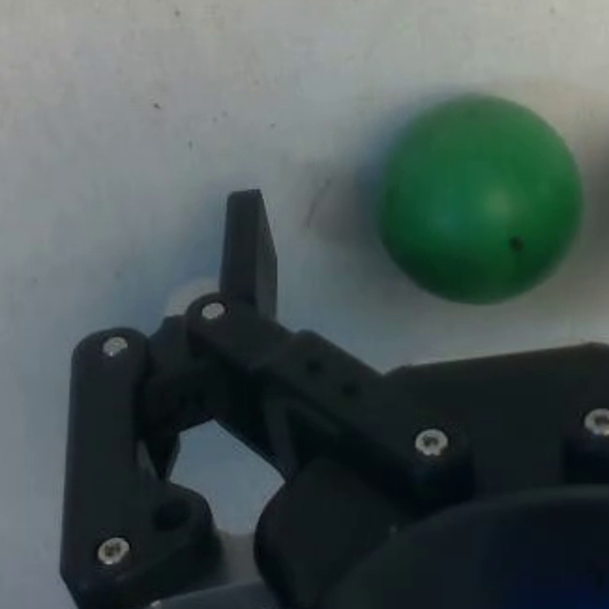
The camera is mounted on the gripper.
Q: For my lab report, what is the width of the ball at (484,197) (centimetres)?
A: 4.1 centimetres.
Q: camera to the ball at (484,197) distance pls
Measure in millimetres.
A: 218 millimetres.
